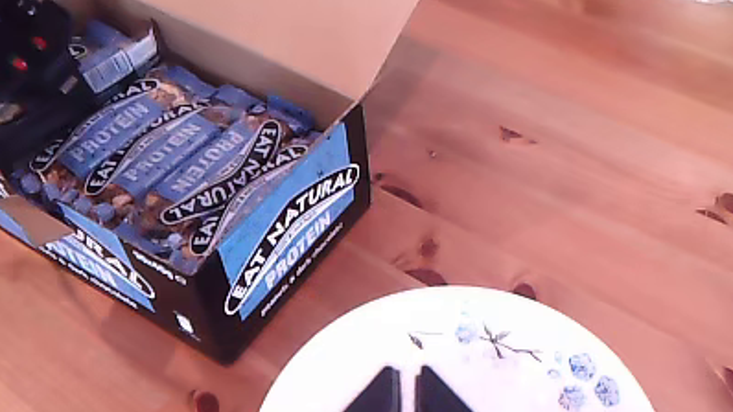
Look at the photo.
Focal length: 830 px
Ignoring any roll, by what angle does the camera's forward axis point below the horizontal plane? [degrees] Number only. 49
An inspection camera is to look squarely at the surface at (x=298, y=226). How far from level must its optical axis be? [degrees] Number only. 1
